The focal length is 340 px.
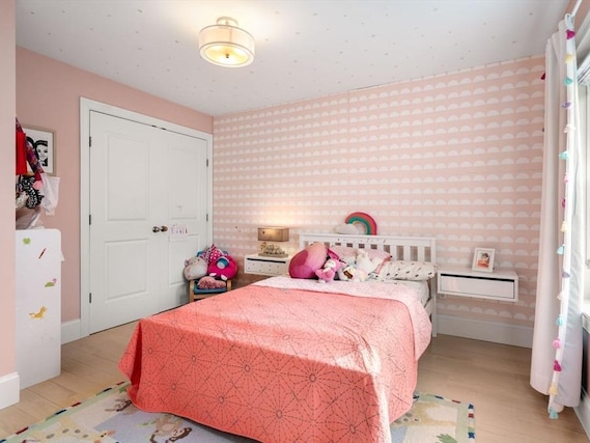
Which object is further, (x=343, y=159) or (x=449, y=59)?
(x=343, y=159)

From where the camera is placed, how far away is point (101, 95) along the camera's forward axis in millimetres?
3425

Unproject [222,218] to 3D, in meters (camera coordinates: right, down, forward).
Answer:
(-1.00, -0.04, 4.72)

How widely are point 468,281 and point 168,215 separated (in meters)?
3.32

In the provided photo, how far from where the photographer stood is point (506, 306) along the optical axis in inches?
120

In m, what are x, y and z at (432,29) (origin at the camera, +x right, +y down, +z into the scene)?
(1.02, -1.42, 2.50)

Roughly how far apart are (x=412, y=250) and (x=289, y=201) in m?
1.57

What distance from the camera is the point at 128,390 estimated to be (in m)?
2.19

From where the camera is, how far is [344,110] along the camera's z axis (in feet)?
12.4

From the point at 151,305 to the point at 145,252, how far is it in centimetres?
63

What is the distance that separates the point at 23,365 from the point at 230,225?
2.67 meters

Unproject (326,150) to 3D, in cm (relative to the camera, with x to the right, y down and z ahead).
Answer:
(36, -82, 394)

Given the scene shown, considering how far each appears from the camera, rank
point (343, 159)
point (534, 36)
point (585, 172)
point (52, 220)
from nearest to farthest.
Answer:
point (585, 172) < point (534, 36) < point (52, 220) < point (343, 159)

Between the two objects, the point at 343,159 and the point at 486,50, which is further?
the point at 343,159

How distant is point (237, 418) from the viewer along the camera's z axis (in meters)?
1.68

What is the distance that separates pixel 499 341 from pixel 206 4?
3599 millimetres

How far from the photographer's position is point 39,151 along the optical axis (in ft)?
9.68

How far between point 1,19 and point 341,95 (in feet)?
9.41

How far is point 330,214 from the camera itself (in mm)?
3920

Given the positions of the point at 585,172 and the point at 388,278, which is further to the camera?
the point at 388,278

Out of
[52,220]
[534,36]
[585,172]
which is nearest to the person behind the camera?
[585,172]

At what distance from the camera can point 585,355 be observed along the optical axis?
1.94 m

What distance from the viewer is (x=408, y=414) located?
1.96 meters
